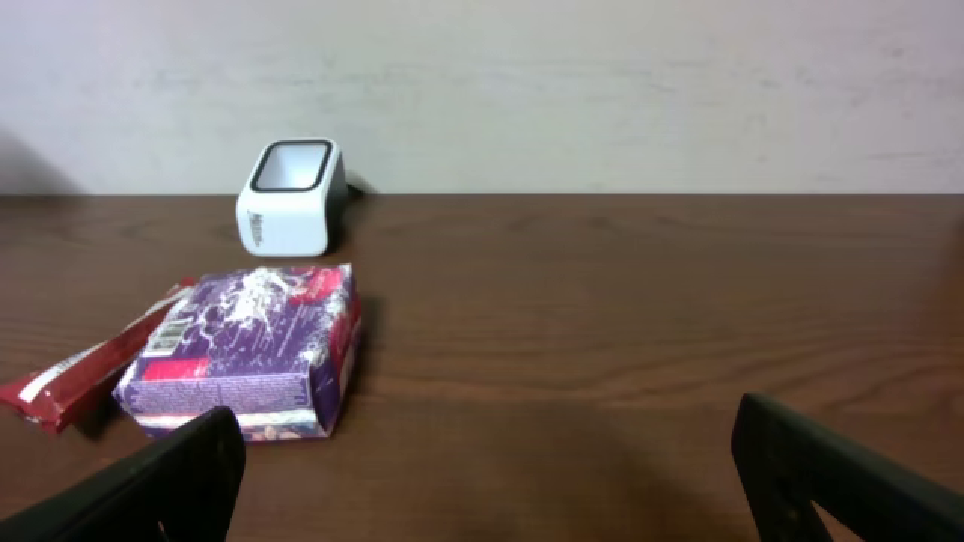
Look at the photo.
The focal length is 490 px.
Input: Is the statement 'the red-brown bar is to the right of the gripper, as the camera sees it' false or true?
Output: false
Input: To keep the red-brown bar in view, which half of the photo should you cover, the right or left?
Output: right
Input: If a tool sits on the right side of the white scanner in the camera's view and pushes it sideways, will the white scanner move away from the gripper?
Output: yes
Input: Splitting the image down the middle, would the right piece hold less or more of the white scanner than the left piece?
Output: less
Input: Suppose the purple packet @ <249, 354> was the goal and the gripper had been traveling to the left as the camera sees it. Has it overshot or stopped short?
Output: stopped short
